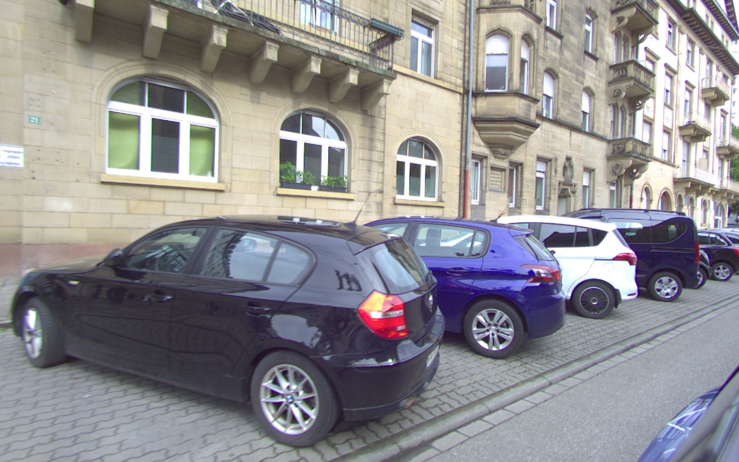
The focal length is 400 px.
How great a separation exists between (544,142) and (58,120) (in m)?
16.2

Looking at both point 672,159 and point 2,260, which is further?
point 672,159

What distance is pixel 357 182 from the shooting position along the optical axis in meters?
10.3

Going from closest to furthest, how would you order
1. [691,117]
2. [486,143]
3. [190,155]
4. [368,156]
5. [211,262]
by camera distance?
[211,262] < [190,155] < [368,156] < [486,143] < [691,117]

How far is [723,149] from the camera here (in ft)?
111

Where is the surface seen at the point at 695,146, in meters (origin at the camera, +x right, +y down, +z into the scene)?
(23.90, -5.98, 29.71)

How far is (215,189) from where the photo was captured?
317 inches

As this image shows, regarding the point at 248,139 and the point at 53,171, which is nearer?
the point at 53,171

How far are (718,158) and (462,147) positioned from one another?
108 ft

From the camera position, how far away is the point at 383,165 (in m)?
10.8

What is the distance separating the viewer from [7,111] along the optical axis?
20.8ft

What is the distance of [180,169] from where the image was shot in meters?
7.88

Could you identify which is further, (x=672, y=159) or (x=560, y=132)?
(x=672, y=159)

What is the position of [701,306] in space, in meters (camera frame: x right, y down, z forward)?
(6.44, 1.42, 7.90)

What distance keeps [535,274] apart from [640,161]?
69.6 ft

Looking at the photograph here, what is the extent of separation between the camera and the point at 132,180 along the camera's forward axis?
7.09 meters

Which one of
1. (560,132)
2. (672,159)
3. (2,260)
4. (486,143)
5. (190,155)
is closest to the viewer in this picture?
(2,260)

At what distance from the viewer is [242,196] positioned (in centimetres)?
842

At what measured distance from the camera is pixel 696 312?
288 inches

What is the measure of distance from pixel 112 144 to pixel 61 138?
902 mm

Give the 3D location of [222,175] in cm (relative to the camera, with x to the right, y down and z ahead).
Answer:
(-305, -112, 818)

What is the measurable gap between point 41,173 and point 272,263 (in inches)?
235

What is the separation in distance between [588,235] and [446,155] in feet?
22.6
